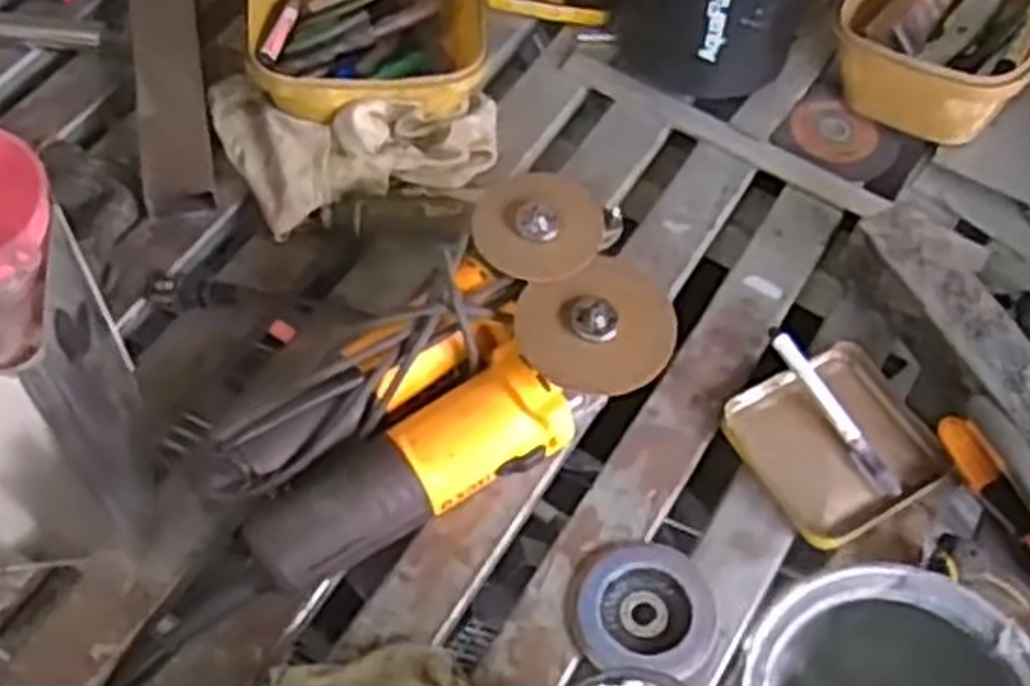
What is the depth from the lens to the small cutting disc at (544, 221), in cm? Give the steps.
Edge pixels: (469, 227), (603, 227)
Real span parallel to the image plane: about 8.6 cm
Span in the image = 603 - 469 = 134 px
Focal length: about 1130 px
Distance = focal length * real span / span in the image = 1130 * 8.6 / 134 = 72.5 cm
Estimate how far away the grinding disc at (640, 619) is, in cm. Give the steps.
Edge pixels: (563, 612), (716, 612)
Real span parallel to the image plane: about 9.3 cm
Span in the image = 716 - 563 = 153 px
Distance = focal length * real span / span in the image = 1130 * 9.3 / 153 = 68.7 cm
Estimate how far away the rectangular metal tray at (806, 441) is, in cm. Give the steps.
Edge pixels: (775, 374), (876, 525)
Real span parallel to the image plane: about 12.2 cm
Span in the image = sqrt((876 - 775)^2 + (525 - 374)^2) = 182 px
Distance = focal length * real span / span in the image = 1130 * 12.2 / 182 = 75.7 cm
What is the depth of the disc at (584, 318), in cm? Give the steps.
Edge pixels: (512, 326), (677, 326)
Real span parallel to the image plane: about 10.1 cm
Span in the image = 677 - 512 = 165 px
Distance = focal length * real span / span in the image = 1130 * 10.1 / 165 = 69.2 cm
